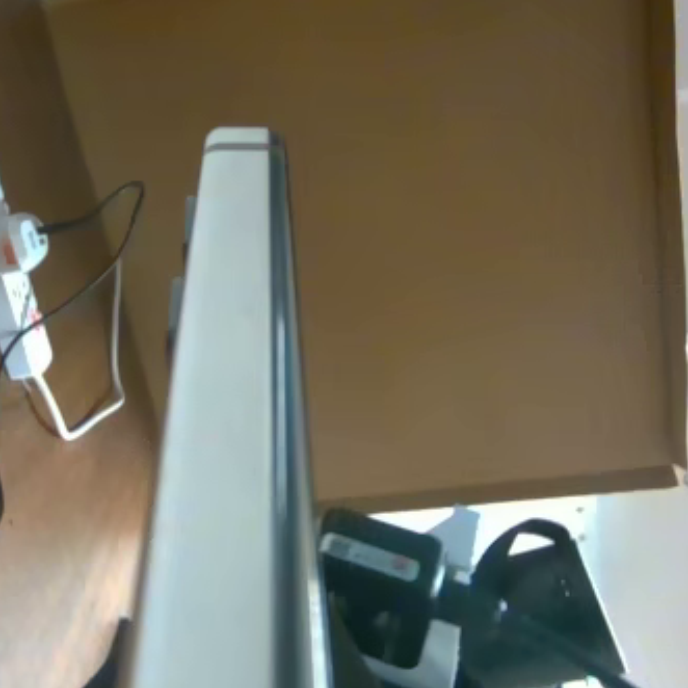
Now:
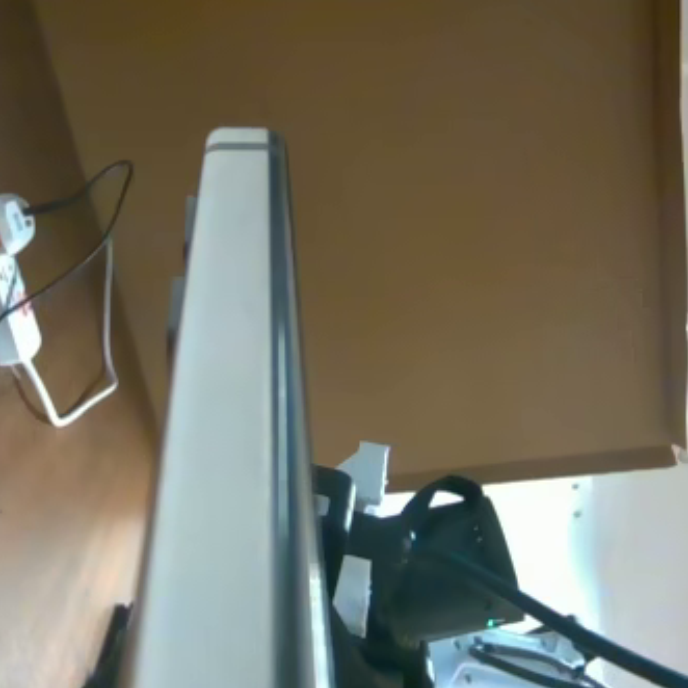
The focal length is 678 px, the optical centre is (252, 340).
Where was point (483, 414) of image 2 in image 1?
[484, 433]
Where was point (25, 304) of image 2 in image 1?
[39, 322]
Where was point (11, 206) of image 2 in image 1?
[26, 225]
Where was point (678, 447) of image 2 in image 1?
[680, 468]
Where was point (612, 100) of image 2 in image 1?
[609, 126]
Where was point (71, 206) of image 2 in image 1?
[83, 226]
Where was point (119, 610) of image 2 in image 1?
[123, 623]
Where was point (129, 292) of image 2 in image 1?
[137, 309]
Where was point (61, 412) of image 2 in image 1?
[70, 426]
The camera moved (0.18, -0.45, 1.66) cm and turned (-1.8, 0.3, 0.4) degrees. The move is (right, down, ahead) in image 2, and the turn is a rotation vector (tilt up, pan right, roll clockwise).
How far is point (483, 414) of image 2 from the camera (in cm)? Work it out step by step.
Match in image 1: (484, 433)
Lens distortion: small
With the camera's turn undone = (484, 433) rotated by (1.8, -0.3, -0.4) degrees = (480, 410)
Shift in y = 410 - 414 = -4 px, too small to triangulate
Estimated depth ≈ 99.8 cm
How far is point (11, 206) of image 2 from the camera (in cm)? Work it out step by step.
Match in image 1: (26, 225)
Lens distortion: small
With the camera's turn undone = (26, 225) rotated by (1.8, -0.3, -0.4) degrees = (20, 204)
Shift in x = 20 - 11 = 9 px, too small to triangulate
Estimated depth ≈ 57.5 cm
